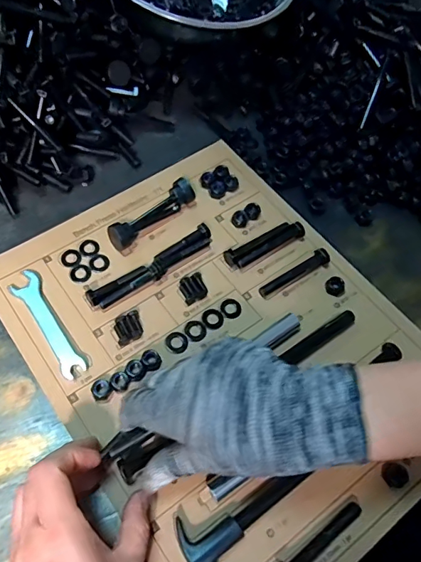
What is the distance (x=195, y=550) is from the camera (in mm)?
311

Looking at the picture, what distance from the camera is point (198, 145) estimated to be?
526 millimetres

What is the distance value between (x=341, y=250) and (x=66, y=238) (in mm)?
270

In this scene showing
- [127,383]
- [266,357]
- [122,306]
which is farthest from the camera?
[122,306]

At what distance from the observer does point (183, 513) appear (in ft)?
1.10

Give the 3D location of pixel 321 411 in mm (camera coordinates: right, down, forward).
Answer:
(63, 75, 268)

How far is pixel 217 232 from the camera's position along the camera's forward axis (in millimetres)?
468

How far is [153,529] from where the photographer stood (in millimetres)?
328

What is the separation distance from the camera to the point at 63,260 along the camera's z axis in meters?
0.43

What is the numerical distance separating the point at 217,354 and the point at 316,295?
0.567 ft

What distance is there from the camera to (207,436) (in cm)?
27.1

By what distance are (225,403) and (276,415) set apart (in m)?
0.03

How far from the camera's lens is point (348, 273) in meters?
0.46

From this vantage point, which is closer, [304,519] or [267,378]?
[267,378]

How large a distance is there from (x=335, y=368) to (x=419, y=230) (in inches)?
10.12

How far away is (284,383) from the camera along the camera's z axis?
28.4cm

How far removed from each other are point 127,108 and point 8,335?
0.921 ft

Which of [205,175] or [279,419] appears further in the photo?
[205,175]

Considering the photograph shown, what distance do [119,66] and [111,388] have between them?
0.34 m

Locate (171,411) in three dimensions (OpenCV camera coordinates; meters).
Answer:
(-0.024, 0.080, 0.280)

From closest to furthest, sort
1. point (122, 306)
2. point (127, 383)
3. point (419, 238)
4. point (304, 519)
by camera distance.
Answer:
point (304, 519)
point (127, 383)
point (122, 306)
point (419, 238)

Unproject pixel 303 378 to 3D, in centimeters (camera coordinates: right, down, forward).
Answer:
(5.6, 6.0, 28.7)

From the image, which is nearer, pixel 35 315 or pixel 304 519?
pixel 304 519
